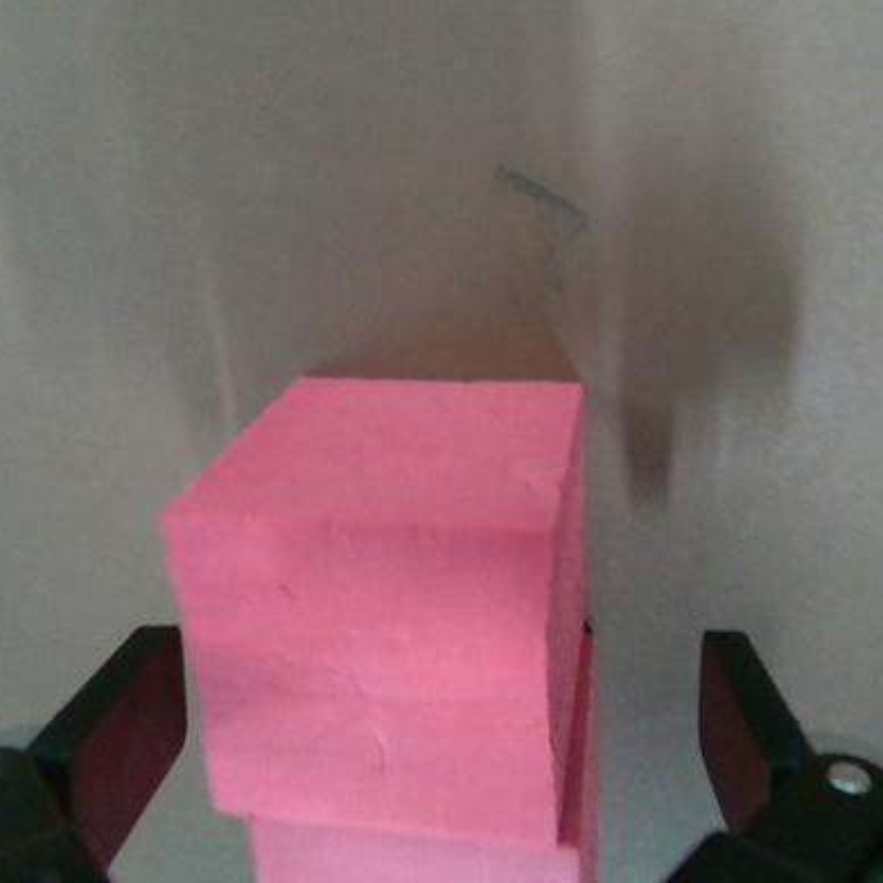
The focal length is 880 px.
Input: What depth does the camera see the pink-red block at pixel [378, 565] at? Give it in centimeters. A rough figure will do.
Output: 13 centimeters
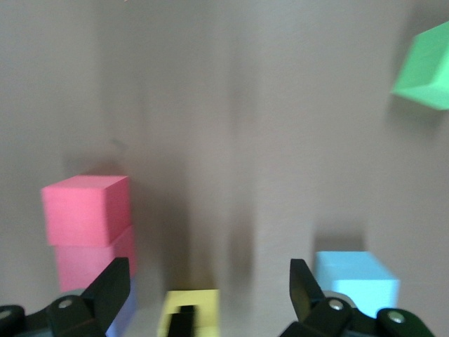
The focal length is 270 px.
Input: What depth does the camera see the yellow block at pixel [206, 300] at? Give it in centimeters. A rough figure will do.
Output: 32 centimeters
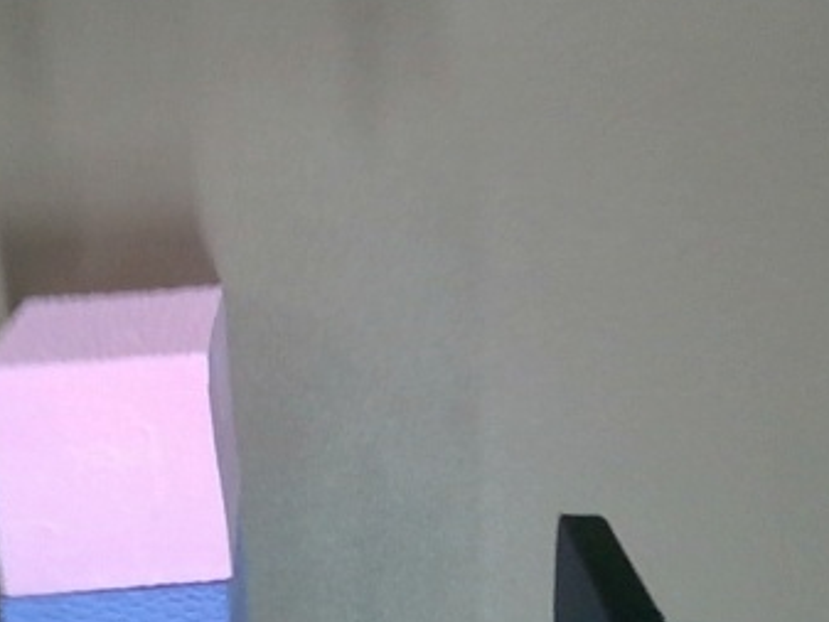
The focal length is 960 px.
Input: What depth does the camera see the pink block at? Give it in centimeters. A rough figure will do.
Output: 23 centimeters
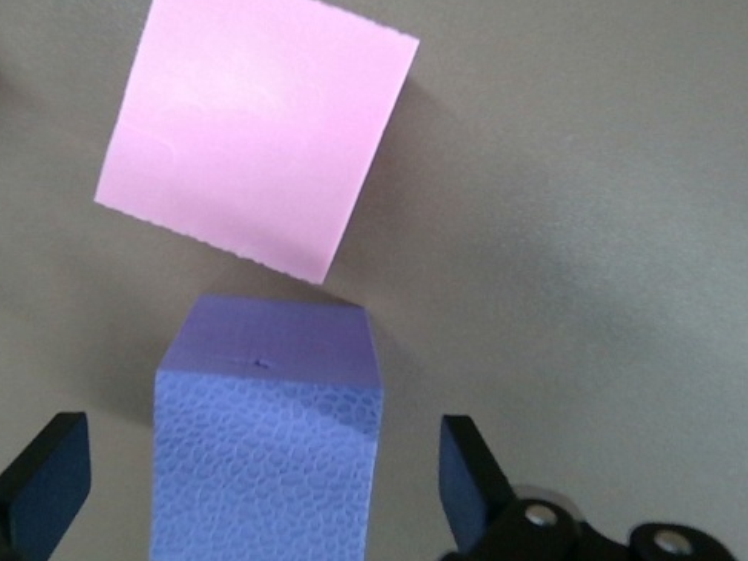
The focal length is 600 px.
Input: What depth does the camera see the purple block at pixel [268, 409] at? Give it in centimeters. A rough figure will do.
Output: 16 centimeters
